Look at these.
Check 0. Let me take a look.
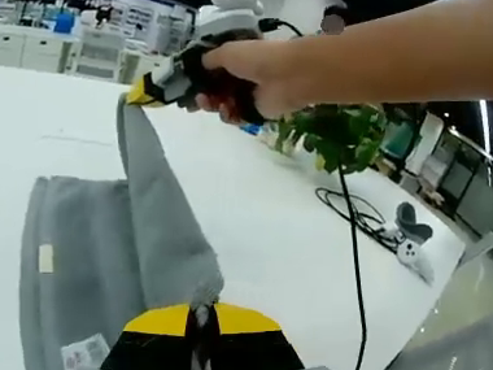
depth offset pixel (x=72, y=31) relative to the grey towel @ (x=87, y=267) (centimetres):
204.9
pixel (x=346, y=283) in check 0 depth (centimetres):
43.8
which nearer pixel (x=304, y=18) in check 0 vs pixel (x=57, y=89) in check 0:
pixel (x=57, y=89) in check 0
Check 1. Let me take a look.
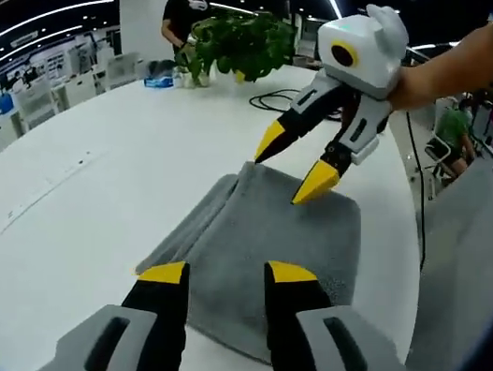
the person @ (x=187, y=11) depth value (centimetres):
100.7
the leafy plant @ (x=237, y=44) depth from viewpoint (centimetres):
48.4
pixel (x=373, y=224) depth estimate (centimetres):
24.3
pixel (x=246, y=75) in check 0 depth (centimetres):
24.4
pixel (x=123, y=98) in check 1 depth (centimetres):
62.1
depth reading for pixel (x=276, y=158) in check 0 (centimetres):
91.8
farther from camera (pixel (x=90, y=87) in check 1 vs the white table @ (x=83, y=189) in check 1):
pixel (x=90, y=87) in check 1
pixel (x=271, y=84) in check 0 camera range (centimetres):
23.2
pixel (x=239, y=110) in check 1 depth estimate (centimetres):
51.1
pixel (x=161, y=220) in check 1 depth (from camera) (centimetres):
22.6
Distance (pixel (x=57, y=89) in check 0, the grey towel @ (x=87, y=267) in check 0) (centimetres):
71.2
